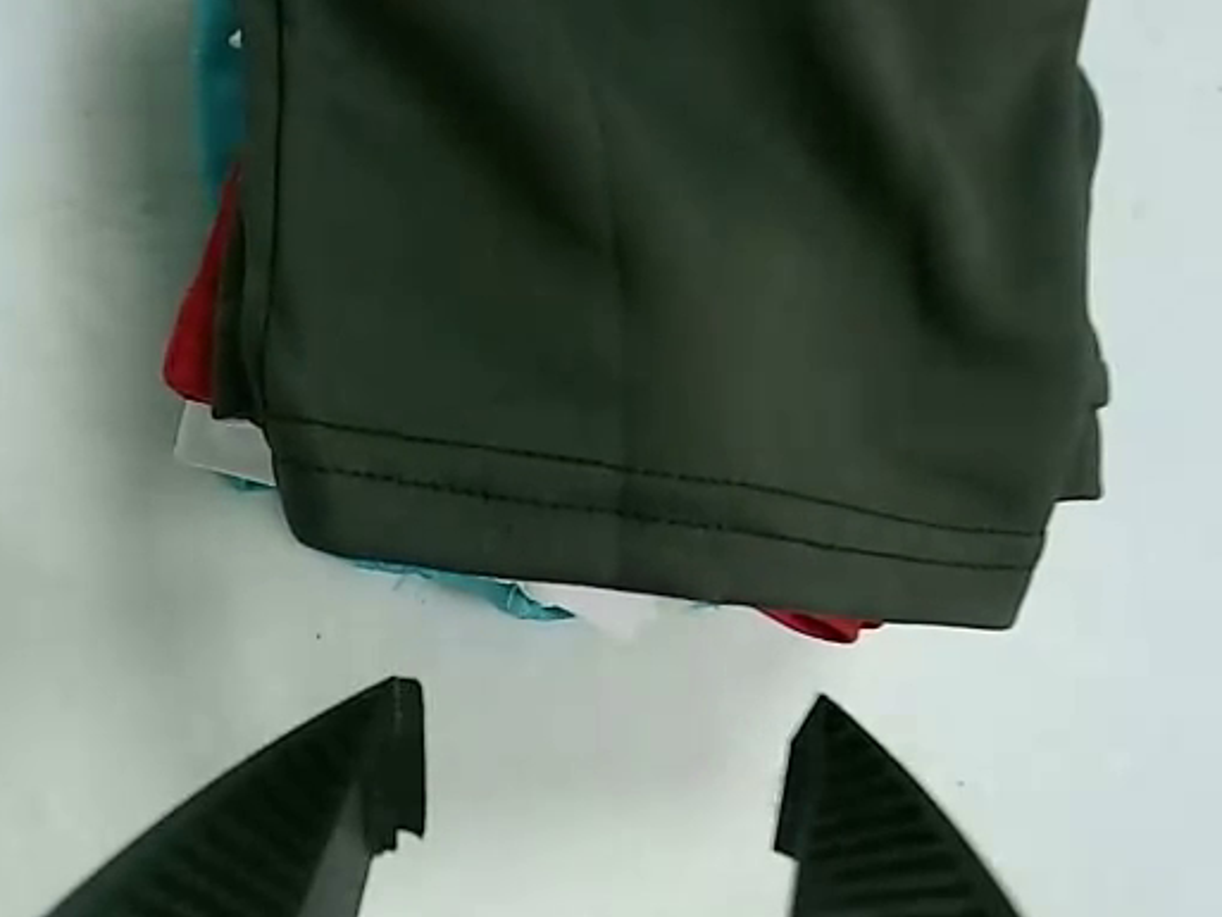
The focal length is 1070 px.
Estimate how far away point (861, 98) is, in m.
0.17
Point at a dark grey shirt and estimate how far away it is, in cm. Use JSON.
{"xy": [677, 253], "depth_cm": 15.0}
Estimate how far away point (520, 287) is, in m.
0.15
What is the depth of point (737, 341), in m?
0.15
